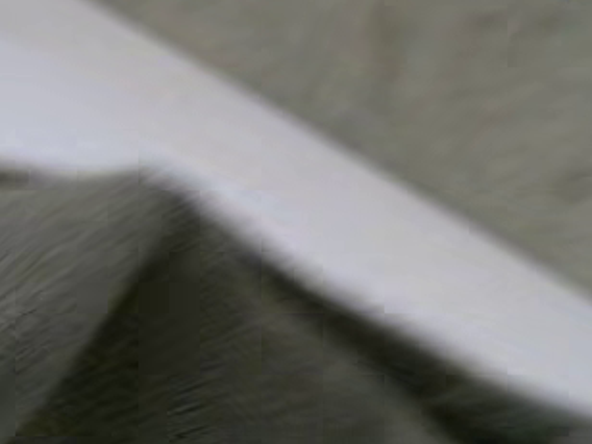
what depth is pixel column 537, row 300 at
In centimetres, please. 56.2
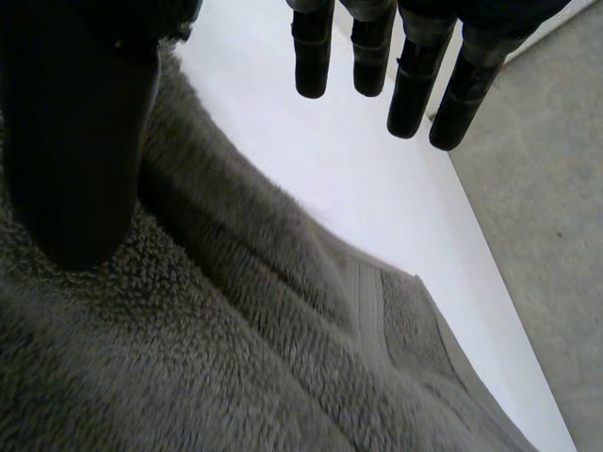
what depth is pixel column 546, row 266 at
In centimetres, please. 55.3
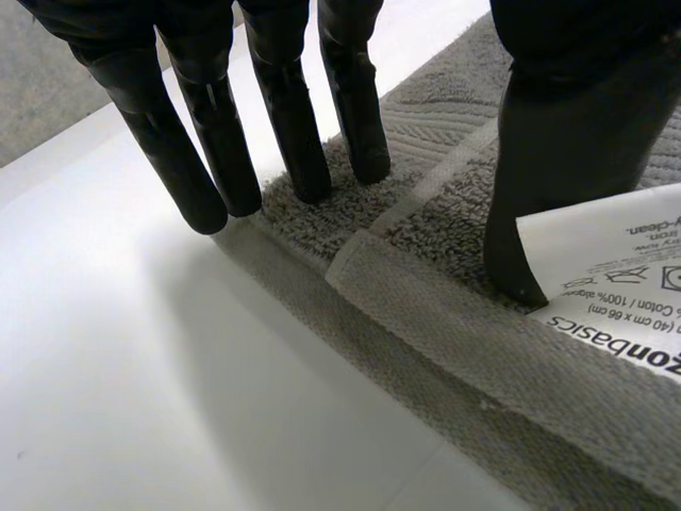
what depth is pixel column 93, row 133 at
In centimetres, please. 41.8
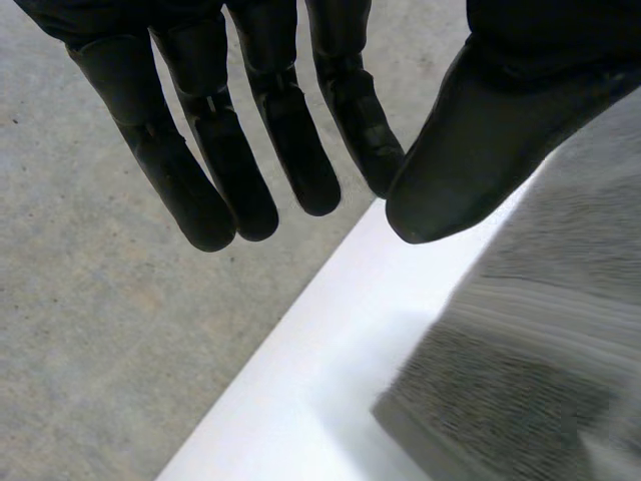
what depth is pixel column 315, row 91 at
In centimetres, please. 54.4
